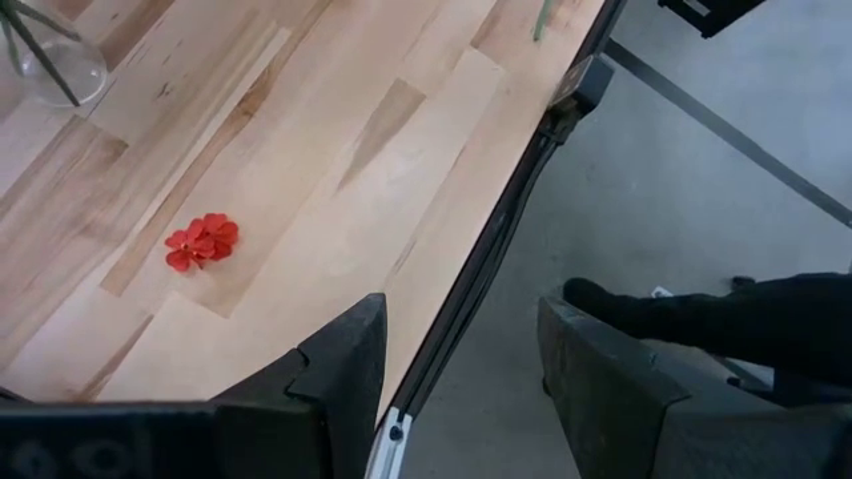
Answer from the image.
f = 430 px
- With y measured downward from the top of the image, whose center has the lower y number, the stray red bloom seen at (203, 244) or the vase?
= the vase
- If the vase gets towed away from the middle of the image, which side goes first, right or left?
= left
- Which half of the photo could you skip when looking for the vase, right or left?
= right
